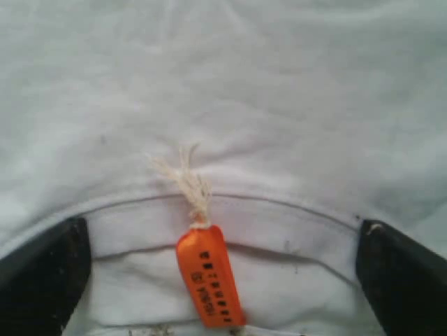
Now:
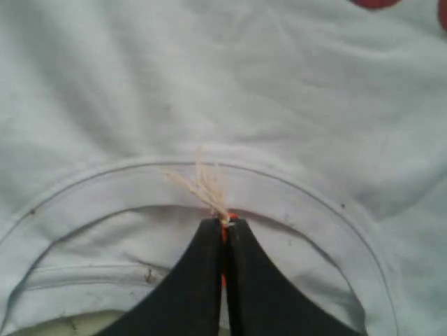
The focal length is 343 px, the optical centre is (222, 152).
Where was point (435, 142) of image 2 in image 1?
out of view
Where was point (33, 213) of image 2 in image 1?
hidden
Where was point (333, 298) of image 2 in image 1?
hidden
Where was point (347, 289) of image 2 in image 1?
hidden
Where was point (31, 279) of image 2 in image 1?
out of view
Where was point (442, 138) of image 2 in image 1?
out of view
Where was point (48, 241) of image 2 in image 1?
hidden
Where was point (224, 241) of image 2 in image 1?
on the gripper
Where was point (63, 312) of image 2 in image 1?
out of view
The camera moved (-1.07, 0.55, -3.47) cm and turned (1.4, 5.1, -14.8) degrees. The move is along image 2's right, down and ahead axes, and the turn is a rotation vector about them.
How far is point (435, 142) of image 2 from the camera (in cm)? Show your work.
Same point in image 1: out of view, so can't triangulate
Depth by eye ≈ 15.5 cm
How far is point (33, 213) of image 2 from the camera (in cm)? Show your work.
Same point in image 1: hidden, so can't triangulate
Depth by eye ≈ 14.9 cm
